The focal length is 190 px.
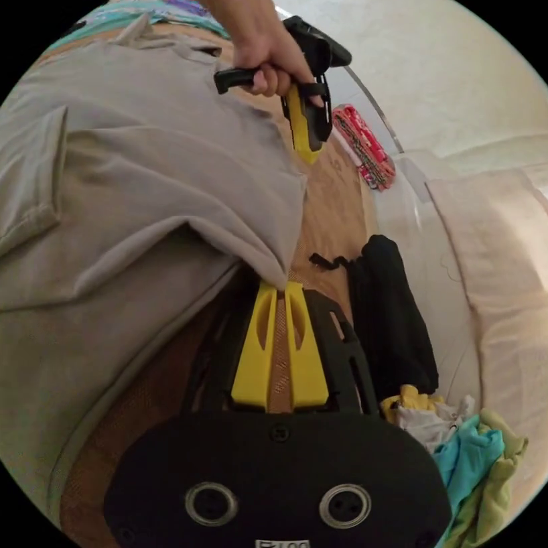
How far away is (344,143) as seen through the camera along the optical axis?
958 mm

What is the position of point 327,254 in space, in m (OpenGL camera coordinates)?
(0.116, 0.042, -0.400)

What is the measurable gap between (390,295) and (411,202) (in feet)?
2.646

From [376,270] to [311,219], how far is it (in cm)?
19.8

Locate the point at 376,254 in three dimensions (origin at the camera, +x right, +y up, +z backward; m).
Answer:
(0.261, 0.053, -0.437)

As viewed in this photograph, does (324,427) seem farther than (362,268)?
No

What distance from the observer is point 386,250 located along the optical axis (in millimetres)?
436

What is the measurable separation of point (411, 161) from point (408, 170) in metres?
0.174

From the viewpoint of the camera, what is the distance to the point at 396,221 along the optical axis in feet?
2.704

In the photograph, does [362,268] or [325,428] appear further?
[362,268]

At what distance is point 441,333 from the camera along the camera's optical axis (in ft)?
1.366

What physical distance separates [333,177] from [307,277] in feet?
1.541

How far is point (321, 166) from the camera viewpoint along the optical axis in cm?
55.6

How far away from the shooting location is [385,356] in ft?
1.010

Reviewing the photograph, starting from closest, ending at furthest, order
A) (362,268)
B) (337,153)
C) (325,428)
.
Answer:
(325,428), (362,268), (337,153)

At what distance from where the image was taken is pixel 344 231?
1.676 feet

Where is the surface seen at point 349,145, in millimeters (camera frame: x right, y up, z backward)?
(457, 796, -958)

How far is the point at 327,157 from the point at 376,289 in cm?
55.3

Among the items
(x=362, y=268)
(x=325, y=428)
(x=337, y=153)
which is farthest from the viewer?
(x=337, y=153)

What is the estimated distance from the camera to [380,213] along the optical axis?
0.937 metres

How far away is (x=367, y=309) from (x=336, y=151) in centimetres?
79.4

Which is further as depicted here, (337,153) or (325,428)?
(337,153)

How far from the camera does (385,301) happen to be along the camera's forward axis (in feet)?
1.187
